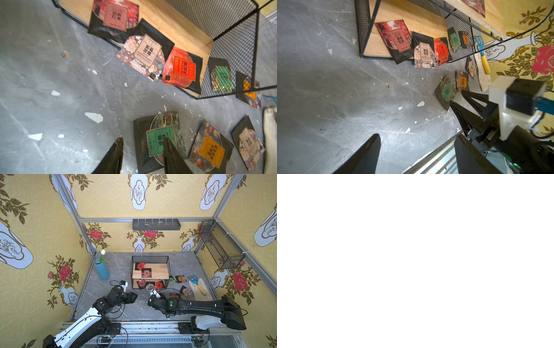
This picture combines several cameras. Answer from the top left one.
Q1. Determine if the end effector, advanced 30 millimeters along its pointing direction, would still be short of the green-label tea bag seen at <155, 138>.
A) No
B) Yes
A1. B)

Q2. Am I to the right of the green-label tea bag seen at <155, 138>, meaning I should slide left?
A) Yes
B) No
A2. B)

